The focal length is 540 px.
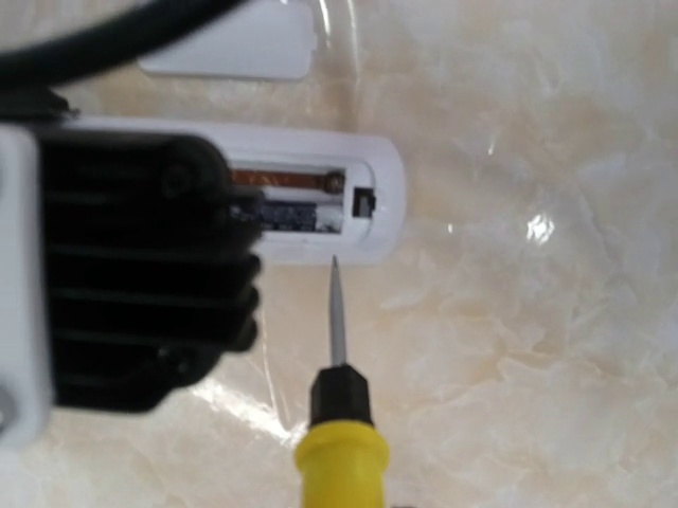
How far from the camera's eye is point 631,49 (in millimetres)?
196

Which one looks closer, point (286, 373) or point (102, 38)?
point (102, 38)

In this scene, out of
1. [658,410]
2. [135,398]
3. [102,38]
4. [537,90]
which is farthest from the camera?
[658,410]

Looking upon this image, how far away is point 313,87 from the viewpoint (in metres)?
0.18

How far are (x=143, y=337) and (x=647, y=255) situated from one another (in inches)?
8.69

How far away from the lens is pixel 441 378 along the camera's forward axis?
0.689 feet

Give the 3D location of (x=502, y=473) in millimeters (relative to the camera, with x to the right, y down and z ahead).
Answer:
(74, 96, 222)

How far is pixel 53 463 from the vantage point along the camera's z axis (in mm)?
197

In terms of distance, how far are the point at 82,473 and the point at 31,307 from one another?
0.18 metres

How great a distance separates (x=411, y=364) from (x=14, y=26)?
7.67 inches

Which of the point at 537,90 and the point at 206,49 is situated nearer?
the point at 206,49

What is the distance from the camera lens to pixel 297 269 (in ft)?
0.64

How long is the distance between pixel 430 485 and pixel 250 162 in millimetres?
152

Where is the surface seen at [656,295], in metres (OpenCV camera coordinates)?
(0.142, 0.018, 0.216)

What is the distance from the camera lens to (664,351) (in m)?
0.22

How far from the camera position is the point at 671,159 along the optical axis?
0.21 metres

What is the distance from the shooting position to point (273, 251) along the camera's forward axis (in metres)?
0.18

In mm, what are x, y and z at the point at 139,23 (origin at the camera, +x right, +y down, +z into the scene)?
(-67, -80, 172)

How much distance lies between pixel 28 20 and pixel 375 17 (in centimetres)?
12.5

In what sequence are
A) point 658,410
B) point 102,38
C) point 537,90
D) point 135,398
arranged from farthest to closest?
point 658,410 → point 537,90 → point 102,38 → point 135,398

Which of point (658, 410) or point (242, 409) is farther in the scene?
point (658, 410)

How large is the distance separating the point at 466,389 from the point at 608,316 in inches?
2.73

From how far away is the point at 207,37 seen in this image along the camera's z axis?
173 mm
